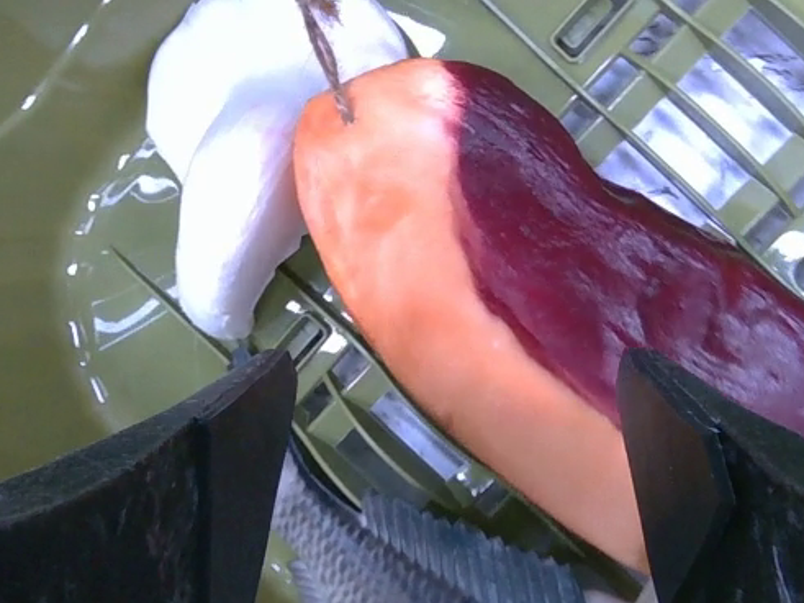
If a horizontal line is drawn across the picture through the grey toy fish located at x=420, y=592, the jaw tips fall above it.
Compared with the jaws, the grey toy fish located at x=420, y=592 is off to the left.
